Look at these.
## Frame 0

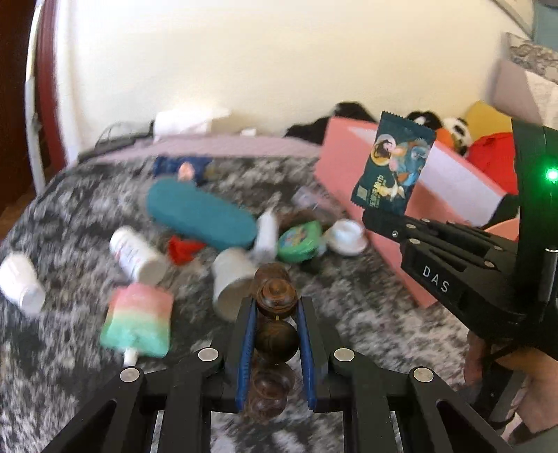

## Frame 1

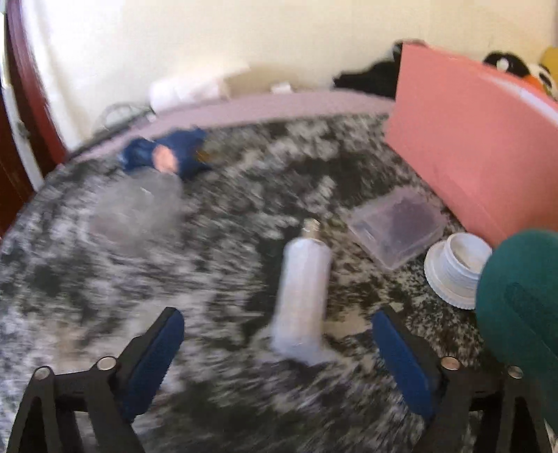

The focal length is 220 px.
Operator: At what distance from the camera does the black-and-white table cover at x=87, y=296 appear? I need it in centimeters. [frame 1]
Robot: Roughly 15.3 cm.
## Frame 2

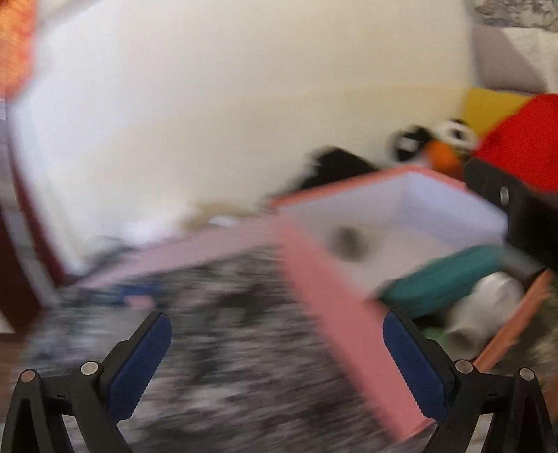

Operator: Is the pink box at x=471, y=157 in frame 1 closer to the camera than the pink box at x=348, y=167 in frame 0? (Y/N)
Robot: Y.
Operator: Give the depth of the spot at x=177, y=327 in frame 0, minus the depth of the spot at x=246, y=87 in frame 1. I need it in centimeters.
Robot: -25.0 cm.
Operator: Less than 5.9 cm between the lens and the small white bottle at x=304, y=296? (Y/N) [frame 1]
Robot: N.
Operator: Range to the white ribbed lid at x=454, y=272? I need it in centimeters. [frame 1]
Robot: Roughly 12.1 cm.
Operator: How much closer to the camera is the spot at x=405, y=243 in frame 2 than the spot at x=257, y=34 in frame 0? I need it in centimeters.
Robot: 8.1 cm.
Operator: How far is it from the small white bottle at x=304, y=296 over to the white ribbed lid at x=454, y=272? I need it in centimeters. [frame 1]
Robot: Roughly 9.8 cm.
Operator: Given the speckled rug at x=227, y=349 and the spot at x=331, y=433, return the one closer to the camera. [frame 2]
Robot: The spot at x=331, y=433.
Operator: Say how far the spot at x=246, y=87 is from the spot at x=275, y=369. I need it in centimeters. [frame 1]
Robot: Roughly 53.2 cm.
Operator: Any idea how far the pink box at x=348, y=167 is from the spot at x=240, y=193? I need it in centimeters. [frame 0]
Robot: Roughly 19.1 cm.
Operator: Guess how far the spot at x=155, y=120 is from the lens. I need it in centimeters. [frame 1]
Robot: Roughly 39.3 cm.
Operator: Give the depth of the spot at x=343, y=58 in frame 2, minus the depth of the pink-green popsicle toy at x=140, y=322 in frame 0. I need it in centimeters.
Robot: 33.0 cm.
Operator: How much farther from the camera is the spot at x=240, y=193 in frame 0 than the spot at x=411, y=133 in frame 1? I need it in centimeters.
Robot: 20.2 cm.
